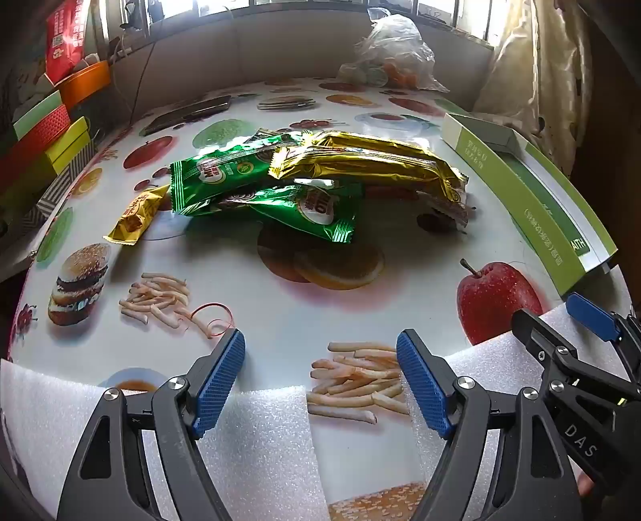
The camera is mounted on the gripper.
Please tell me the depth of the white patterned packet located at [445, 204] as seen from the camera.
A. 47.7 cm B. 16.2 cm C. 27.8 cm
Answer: B
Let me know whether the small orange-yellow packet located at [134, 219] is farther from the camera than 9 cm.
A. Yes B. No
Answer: A
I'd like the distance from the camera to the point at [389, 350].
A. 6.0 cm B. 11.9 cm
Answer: B
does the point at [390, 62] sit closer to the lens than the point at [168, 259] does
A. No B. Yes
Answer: A
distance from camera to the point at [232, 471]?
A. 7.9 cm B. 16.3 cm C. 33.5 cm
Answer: A
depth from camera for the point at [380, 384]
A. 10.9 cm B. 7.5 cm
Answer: A
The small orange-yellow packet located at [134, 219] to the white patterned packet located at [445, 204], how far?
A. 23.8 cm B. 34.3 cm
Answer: A
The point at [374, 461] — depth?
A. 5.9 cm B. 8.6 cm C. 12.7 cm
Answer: B
